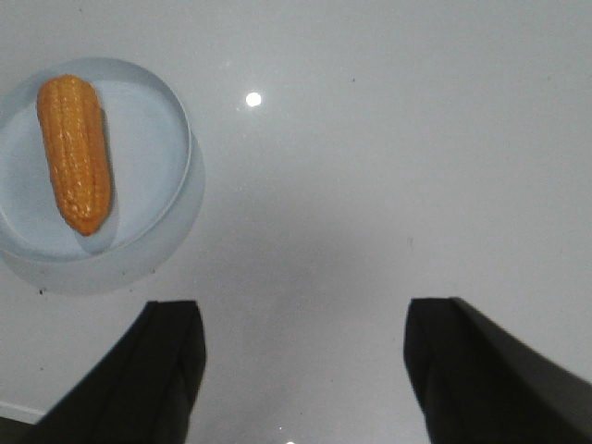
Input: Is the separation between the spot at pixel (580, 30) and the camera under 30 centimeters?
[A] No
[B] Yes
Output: [A]
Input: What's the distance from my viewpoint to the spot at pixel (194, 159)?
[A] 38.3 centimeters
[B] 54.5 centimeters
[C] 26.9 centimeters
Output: [A]
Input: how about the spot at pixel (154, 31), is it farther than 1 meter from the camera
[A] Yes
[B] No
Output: [B]
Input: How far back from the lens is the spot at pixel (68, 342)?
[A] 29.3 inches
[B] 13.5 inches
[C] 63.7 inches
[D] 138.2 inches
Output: [B]
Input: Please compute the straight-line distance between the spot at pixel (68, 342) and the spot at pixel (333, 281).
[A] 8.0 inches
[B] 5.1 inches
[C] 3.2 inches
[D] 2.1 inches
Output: [A]
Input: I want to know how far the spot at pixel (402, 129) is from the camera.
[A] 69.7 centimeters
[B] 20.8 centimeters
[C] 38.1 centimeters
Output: [C]
